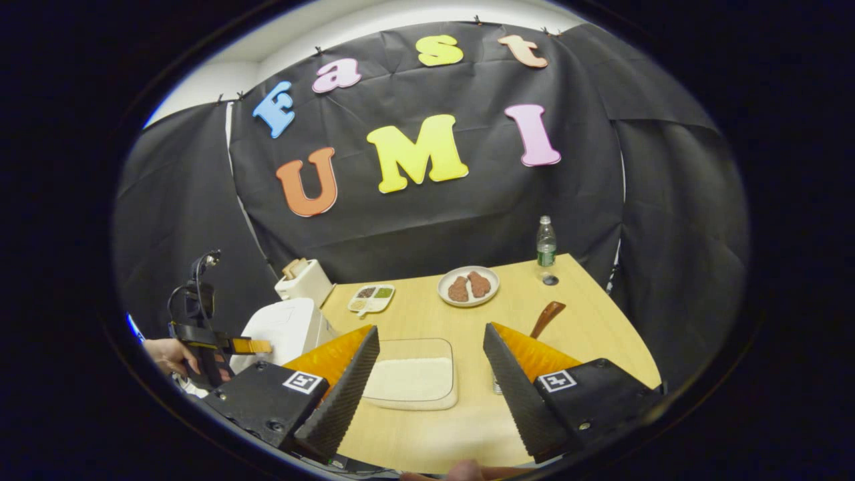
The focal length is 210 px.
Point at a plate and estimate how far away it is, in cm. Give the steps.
Location: (461, 271)
Edge pixels: (437, 286), (499, 286)
Span in pixels = 499 - 437 = 62 px
Physical span ~ 20.3 cm
Depth = focal length * physical span / span in pixels = 210 * 20.3 / 62 = 68.8 cm
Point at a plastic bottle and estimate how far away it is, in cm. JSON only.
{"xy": [548, 244], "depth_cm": 56.2}
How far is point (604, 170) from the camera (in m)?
0.677
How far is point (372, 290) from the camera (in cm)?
76.9
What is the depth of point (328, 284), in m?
0.828
